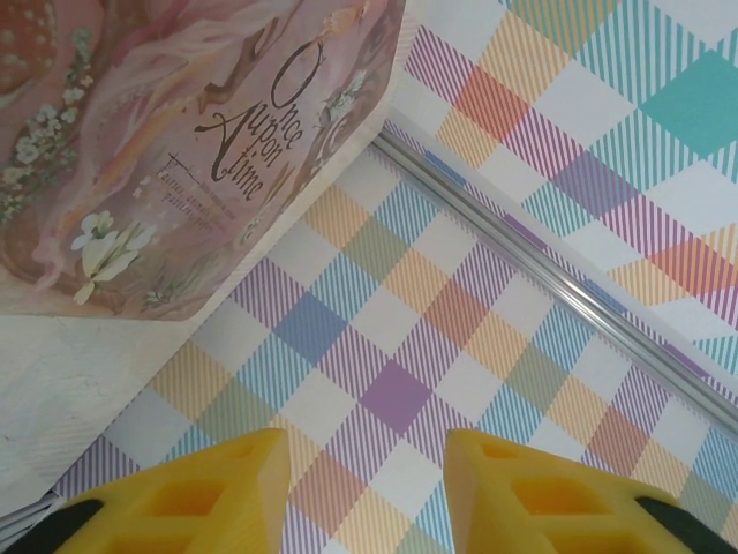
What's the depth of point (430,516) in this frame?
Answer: 692 mm.
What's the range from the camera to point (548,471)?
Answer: 70 mm.
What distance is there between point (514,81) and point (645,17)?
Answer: 159 mm.
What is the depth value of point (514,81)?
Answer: 554 mm.
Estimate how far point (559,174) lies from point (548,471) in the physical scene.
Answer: 640 mm.
